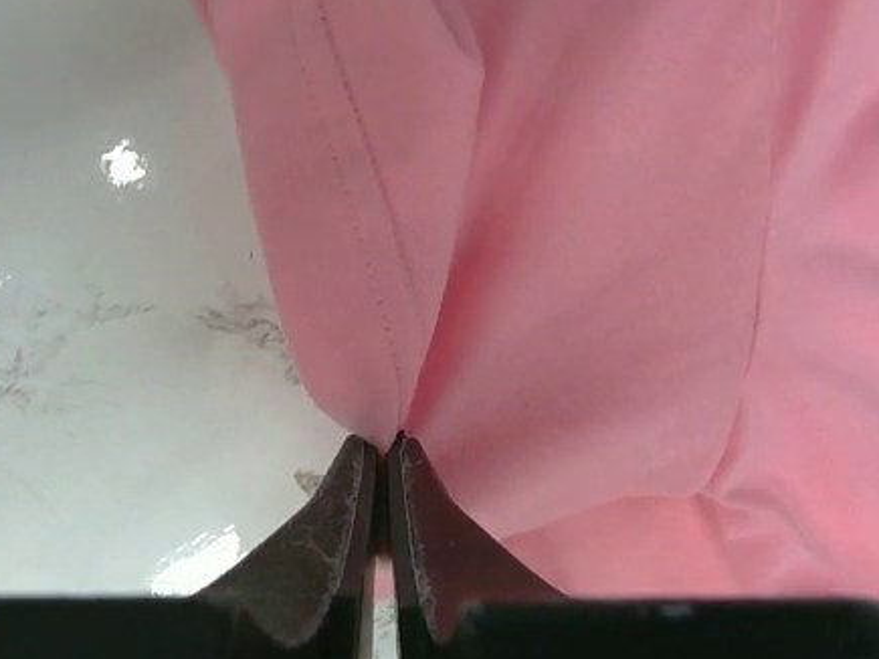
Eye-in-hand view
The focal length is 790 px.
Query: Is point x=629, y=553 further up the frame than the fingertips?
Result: no
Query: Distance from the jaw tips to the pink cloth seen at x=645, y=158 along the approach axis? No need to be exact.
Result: 70 mm
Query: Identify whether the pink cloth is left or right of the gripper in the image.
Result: right
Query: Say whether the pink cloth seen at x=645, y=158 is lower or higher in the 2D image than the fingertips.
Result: higher
